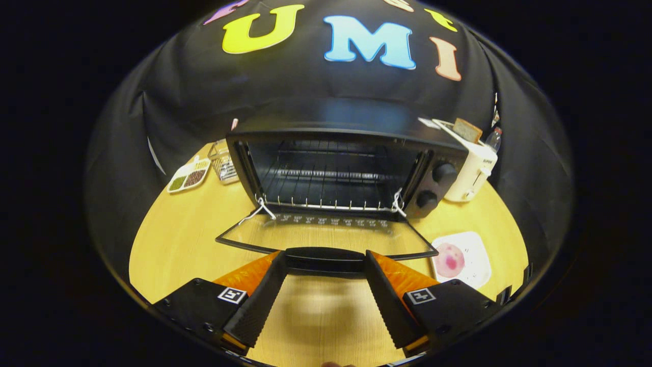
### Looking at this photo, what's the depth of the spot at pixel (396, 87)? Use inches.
~19.2 inches

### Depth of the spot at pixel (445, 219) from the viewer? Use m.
~0.306 meters

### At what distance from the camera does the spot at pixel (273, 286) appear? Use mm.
~93 millimeters

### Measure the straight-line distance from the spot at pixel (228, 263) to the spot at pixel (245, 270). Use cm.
~17.0 centimeters

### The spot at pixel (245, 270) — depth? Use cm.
~9.4 centimeters

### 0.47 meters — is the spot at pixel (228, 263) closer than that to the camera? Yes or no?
yes

